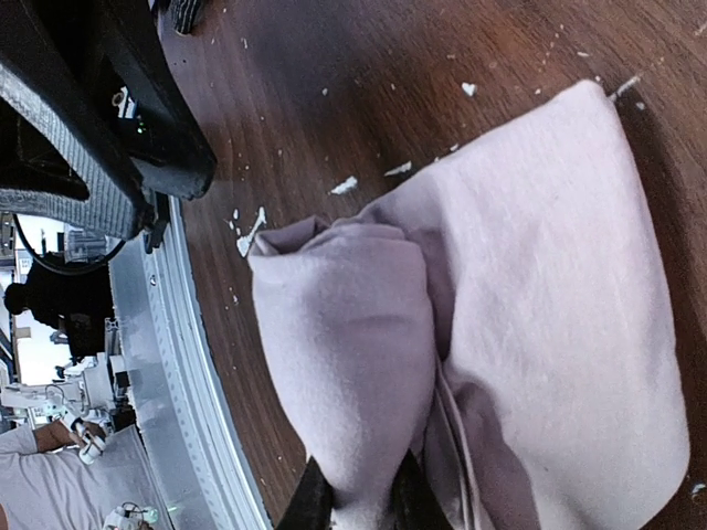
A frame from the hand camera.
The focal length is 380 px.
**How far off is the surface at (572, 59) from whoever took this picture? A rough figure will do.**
6 cm.

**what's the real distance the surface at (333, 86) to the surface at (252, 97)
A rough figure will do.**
That's roughly 6 cm.

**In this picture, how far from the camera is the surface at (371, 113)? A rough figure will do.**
Close to 11 cm.

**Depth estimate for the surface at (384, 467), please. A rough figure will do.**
7 cm, roughly.

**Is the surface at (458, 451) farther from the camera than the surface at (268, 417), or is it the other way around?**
The surface at (268, 417), I'd say.

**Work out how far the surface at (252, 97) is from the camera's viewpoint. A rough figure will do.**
I'd say 16 cm.

